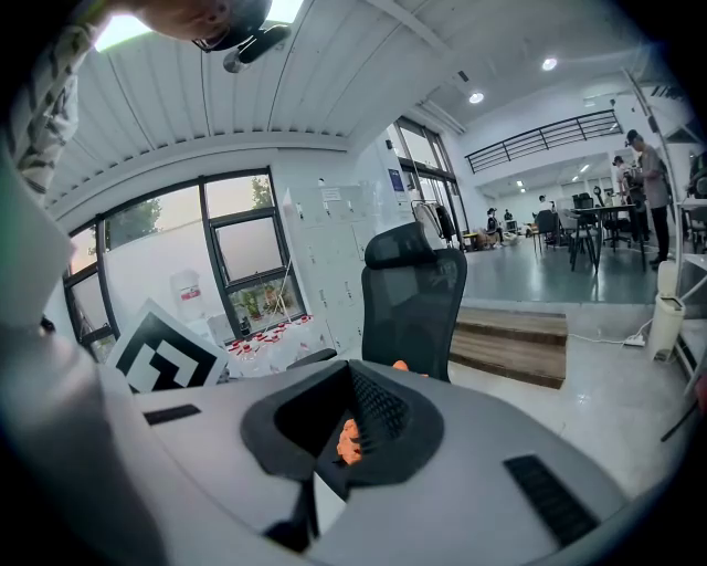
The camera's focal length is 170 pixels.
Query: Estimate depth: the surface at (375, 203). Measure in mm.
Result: 2507
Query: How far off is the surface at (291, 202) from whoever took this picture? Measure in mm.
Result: 1512
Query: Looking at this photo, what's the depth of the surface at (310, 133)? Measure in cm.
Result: 187.1
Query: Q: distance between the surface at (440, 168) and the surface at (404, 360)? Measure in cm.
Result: 561.6
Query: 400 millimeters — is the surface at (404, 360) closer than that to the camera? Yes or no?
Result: No
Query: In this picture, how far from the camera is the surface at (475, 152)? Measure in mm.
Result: 4132
